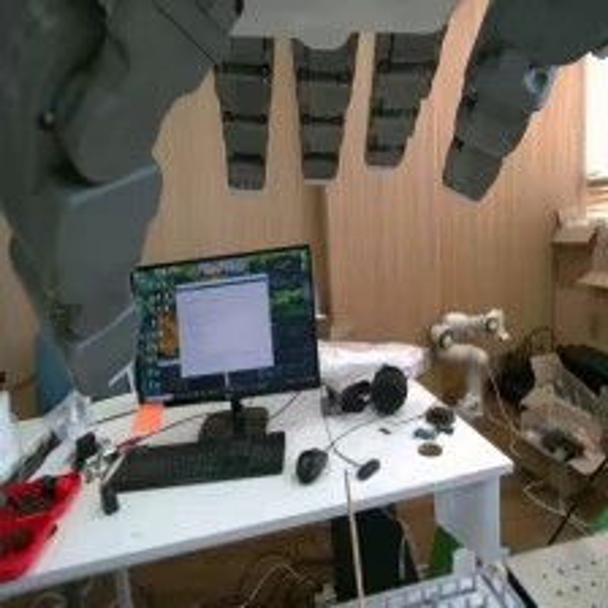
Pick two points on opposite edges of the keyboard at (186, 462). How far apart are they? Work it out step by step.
True span ≈ 42.8 cm
Endpoints: (119, 470), (283, 452)
Span in the image = √((283 − 119)² + (470 − 452)²) = 165 px
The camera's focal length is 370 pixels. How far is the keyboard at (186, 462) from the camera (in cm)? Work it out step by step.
Depth = focal length × true span / span in the image = 370 × 42.8 / 165 = 96.0 cm
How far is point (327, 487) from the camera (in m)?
0.831
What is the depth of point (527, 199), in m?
2.984
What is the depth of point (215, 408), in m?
1.268
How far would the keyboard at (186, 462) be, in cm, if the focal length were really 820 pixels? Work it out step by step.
Depth = focal length × true span / span in the image = 820 × 42.8 / 165 = 212.7 cm
